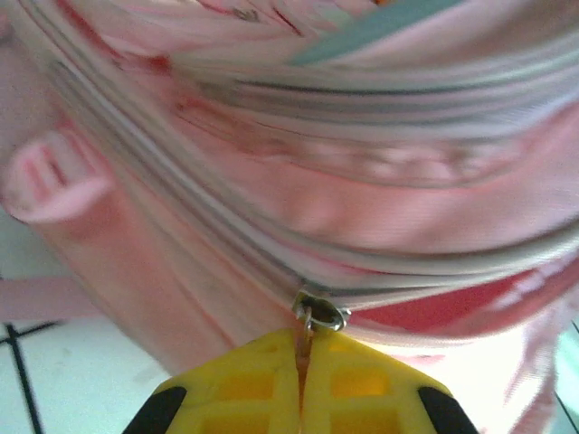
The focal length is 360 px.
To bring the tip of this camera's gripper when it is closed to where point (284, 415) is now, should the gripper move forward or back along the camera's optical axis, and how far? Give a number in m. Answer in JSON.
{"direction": "back", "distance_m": 0.037}

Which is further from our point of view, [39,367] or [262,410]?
[39,367]

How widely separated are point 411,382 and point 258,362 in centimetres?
3.0

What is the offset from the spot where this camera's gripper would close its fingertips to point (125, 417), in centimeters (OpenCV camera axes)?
(-9.2, 7.7, 10.4)

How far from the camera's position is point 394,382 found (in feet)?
0.21

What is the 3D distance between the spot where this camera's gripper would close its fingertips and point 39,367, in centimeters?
17.1

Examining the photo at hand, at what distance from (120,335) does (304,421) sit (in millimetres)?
190

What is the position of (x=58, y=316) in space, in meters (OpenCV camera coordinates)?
(-0.131, 0.055, 0.202)

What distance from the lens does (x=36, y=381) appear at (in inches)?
7.36

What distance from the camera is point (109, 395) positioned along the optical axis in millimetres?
198

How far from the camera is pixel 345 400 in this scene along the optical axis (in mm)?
61

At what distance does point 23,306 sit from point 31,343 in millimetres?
20

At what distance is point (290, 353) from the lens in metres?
0.08

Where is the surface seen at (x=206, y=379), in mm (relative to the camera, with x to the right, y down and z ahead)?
(-15, 30, 67)

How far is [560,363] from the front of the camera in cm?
38.1

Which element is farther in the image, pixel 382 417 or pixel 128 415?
pixel 128 415

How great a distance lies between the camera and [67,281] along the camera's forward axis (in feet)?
0.69

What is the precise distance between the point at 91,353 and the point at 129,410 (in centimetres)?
3.9

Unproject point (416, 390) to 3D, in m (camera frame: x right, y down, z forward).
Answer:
(0.023, 0.030, 0.063)

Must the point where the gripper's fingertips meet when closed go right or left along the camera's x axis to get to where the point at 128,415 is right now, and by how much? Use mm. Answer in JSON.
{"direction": "left", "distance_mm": 91}

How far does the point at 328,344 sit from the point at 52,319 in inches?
7.38

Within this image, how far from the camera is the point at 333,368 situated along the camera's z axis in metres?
0.07

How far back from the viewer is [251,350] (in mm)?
78

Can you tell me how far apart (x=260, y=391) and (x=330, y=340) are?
20 millimetres
